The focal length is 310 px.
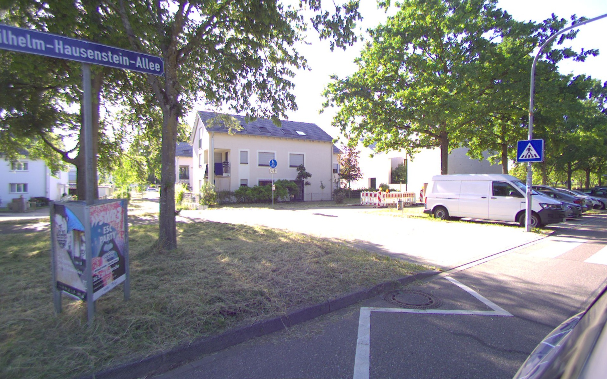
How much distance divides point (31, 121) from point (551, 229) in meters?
21.2

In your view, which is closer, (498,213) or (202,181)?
(498,213)

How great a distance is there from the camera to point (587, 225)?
41.5 ft

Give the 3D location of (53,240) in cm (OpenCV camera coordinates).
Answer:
(-249, 54, 318)

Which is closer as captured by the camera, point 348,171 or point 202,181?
point 202,181

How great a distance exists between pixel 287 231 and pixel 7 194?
45813 mm

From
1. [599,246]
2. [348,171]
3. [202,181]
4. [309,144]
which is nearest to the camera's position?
[599,246]

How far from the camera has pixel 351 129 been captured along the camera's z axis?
71.3 feet

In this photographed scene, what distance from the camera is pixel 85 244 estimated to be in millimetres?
6892

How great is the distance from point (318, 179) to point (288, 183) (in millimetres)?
6485

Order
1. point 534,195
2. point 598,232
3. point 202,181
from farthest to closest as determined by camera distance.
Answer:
point 202,181 → point 534,195 → point 598,232

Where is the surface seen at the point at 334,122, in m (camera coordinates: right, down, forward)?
(2.35, -4.05, 20.80)

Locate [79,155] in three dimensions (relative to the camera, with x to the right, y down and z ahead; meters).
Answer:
(-9.70, -1.29, 13.87)

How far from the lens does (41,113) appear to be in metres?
14.3

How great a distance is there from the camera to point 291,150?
3515 cm

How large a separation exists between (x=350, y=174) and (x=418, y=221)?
90.7ft

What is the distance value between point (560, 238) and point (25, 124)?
20.4m

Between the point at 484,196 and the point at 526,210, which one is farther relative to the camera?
the point at 484,196

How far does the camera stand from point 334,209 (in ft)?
63.6

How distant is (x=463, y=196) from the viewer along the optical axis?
538 inches

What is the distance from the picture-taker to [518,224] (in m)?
11.7

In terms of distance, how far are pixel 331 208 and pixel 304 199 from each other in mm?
16594

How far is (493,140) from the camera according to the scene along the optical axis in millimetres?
25575
